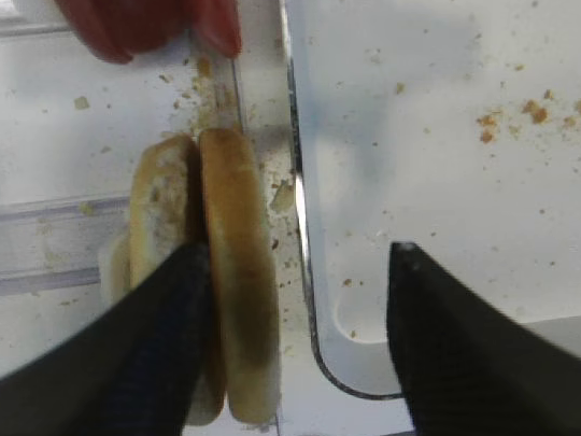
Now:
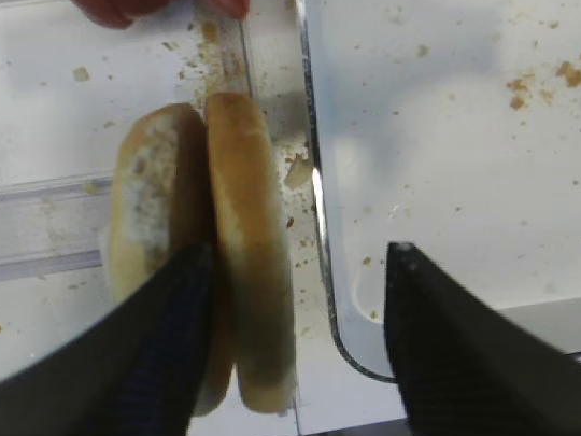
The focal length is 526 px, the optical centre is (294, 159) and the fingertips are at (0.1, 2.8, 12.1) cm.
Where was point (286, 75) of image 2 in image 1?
[274, 107]
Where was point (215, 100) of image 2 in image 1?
[210, 135]
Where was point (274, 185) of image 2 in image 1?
[262, 208]
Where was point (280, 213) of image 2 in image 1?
[266, 234]
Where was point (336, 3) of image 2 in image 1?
[321, 45]
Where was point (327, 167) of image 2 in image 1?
[310, 193]
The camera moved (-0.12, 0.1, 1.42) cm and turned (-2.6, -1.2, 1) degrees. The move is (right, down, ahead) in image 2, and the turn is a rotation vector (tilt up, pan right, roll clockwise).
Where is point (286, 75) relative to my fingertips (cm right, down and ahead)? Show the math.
Same point in image 1: (274, 107)
Lens distortion: small
Corrected for the turn = (274, 107) rotated by (2.6, 1.2, -1) degrees = (284, 83)
Parallax in y = 83 - 75 = 8 px, too small to triangulate
Depth ≈ 19.8 cm
Right of the camera = (x - centre x) · depth / focal length = (286 - 294) · 19.8 / 526 = -0.3 cm
Down from the camera = (y - centre y) · depth / focal length = (75 - 159) · 19.8 / 526 = -3.2 cm
Offset = (right, down, depth) - fingertips = (-0.3, -3.2, 19.8) - (0.1, 2.8, 12.1) = (-0.4, -6.0, 7.7) cm
If I closed now, would that point be between the fingertips? no
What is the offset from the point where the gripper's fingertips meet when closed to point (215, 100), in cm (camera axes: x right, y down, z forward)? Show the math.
Same point in image 1: (210, 135)
Lens distortion: small, but there's too little parallax to triangulate reliably
Depth ≈ 13.8 cm
Right of the camera = (x - centre x) · depth / focal length = (215 - 294) · 13.8 / 526 = -2.1 cm
Down from the camera = (y - centre y) · depth / focal length = (100 - 159) · 13.8 / 526 = -1.5 cm
Offset = (right, down, depth) - fingertips = (-2.1, -1.5, 13.8) - (0.1, 2.8, 12.1) = (-2.2, -4.3, 1.7) cm
If I closed now, would that point be between the fingertips? no
